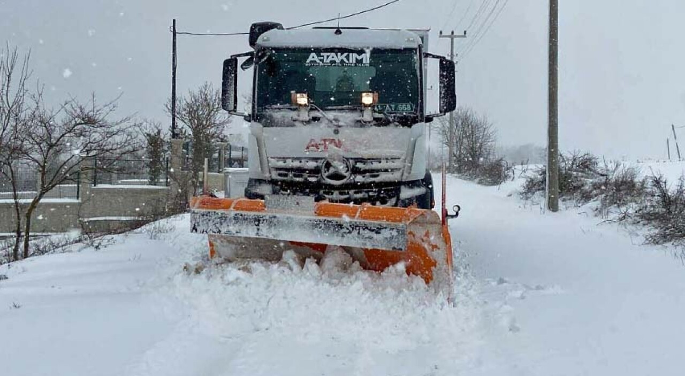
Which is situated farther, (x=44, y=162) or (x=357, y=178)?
(x=44, y=162)

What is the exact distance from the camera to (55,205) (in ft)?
56.4

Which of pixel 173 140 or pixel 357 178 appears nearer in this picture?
pixel 357 178

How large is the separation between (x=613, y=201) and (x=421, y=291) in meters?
7.42

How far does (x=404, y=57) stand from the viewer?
5.84 meters

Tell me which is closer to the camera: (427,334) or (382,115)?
(427,334)

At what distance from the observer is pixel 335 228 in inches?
160

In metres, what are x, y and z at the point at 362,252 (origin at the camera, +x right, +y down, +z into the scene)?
(0.18, 0.61, 4.62)

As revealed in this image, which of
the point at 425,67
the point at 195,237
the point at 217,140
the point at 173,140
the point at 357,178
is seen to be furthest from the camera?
the point at 217,140

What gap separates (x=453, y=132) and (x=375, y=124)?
99.0 ft

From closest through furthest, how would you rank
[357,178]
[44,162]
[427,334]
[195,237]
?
[427,334]
[357,178]
[195,237]
[44,162]

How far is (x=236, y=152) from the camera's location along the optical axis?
86.0 feet

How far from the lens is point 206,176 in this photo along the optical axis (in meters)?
4.83

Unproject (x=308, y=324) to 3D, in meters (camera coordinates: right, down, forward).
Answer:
(-0.25, 0.99, 3.58)

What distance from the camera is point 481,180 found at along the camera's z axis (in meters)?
24.8

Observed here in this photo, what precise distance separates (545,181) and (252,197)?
33.6ft

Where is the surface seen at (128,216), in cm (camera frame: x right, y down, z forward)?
(-784, 106, 1806)

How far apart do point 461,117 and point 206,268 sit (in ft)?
123

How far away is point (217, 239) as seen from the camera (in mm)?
4887

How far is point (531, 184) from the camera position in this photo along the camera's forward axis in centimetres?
1410

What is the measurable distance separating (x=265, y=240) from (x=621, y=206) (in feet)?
24.4

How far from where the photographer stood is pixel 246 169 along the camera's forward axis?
52.5 ft

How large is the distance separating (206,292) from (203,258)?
5.29ft
